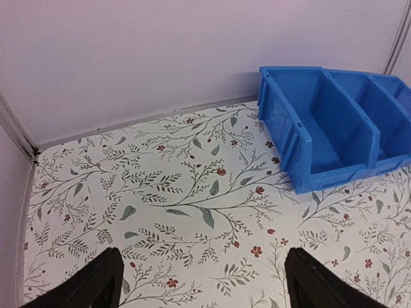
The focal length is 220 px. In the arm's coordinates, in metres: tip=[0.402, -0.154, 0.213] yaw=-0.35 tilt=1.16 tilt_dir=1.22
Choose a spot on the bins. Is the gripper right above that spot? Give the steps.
Bins: at (321, 128)
Spot straight below the gripper: (203, 292)
Offset right in the image: about 0.261 m
Offset up in the image: about 0.302 m
Image right, in the arm's axes = (cos(yaw), sin(yaw)) = (cos(-0.35), sin(-0.35)) = (0.939, -0.343)
Image up, in the arm's axes = (-sin(yaw), cos(yaw)) = (0.343, 0.939)
Move = offset right * image right + offset up * image up = 0.261 * (0.939, -0.343) + 0.302 * (0.343, 0.939) = (0.349, 0.194) m
Goal = tip + move = (0.402, -0.154) + (0.349, 0.194) = (0.751, 0.040) m
Distance to move = sqrt(0.349^2 + 0.194^2) = 0.399 m
Lined up (within 0.02 m)? 0.399 >= 0.02, so no
